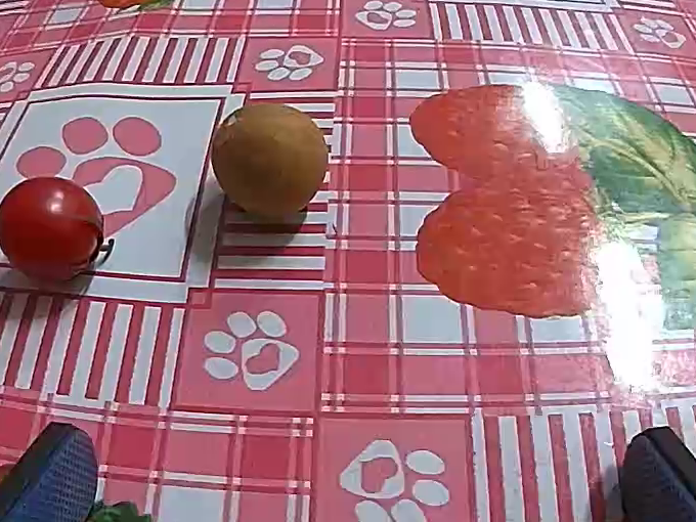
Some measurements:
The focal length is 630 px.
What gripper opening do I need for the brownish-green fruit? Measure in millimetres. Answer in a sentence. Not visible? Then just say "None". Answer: The brownish-green fruit measures 26 mm across.
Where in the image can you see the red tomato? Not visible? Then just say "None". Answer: (51, 228)
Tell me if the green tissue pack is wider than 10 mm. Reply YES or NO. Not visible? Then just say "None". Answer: None
